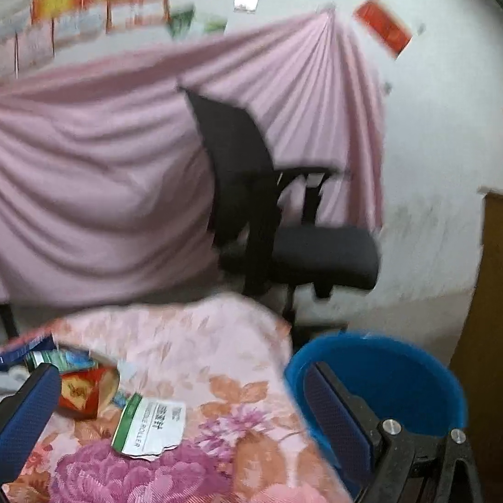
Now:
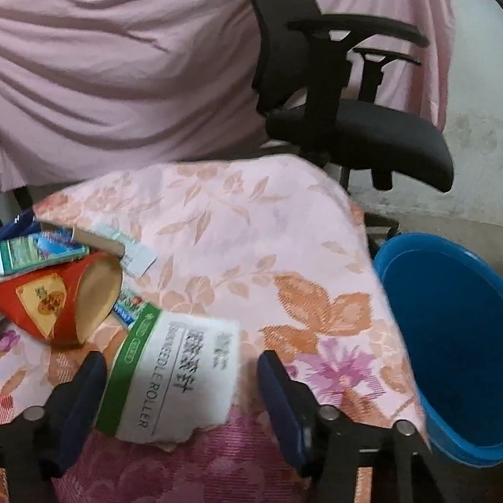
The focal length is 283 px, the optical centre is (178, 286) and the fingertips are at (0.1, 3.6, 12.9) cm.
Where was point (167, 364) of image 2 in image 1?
[148, 420]
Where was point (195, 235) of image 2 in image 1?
[161, 356]
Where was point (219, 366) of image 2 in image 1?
[176, 421]
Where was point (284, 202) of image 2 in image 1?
[218, 331]
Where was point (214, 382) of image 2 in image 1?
[173, 428]
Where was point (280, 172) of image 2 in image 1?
[217, 311]
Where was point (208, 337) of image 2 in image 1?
[169, 409]
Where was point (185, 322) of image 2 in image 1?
[156, 402]
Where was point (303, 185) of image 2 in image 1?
[232, 319]
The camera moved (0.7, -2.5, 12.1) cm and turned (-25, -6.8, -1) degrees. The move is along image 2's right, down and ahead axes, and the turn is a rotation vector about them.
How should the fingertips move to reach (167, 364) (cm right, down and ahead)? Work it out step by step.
In image 1: (148, 420)
Lens distortion: too large to triangulate
Estimated depth ≈ 11.9 cm
Right of the camera = (x - centre x) * depth / focal length = (167 - 178) * 11.9 / 283 = -0.5 cm
Down from the camera = (y - centre y) * depth / focal length = (364 - 286) * 11.9 / 283 = 3.3 cm
Offset = (right, down, depth) - fingertips = (-0.5, 3.3, 11.9) - (0.1, 3.6, 12.9) = (-0.6, -0.3, -1.0) cm
Between the fingers? yes
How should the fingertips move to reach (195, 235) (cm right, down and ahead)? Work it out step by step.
In image 1: (161, 356)
Lens distortion: small
Corrected for the turn = (161, 356) rotated by (25, 6.8, 1) degrees = (195, 230)
Parallax in y = 230 - 235 = -5 px, too small to triangulate
Estimated depth ≈ 20.6 cm
Right of the camera = (x - centre x) * depth / focal length = (195 - 178) * 20.6 / 283 = 1.2 cm
Down from the camera = (y - centre y) * depth / focal length = (235 - 286) * 20.6 / 283 = -3.7 cm
Offset = (right, down, depth) - fingertips = (1.2, -3.7, 20.6) - (0.1, 3.6, 12.9) = (1.1, -7.3, 7.7) cm
Between the fingers? no
